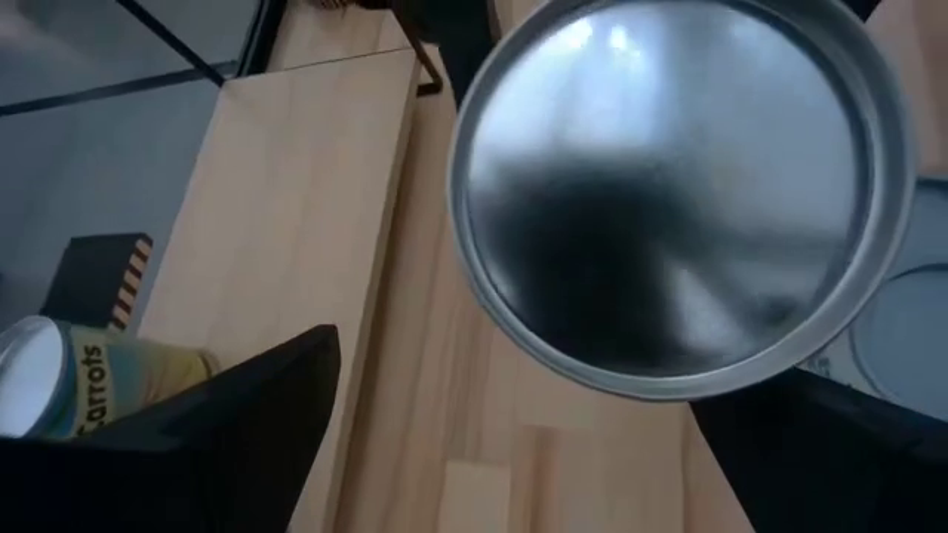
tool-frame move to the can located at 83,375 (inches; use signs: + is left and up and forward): (8.1, -2.9, 4.2)
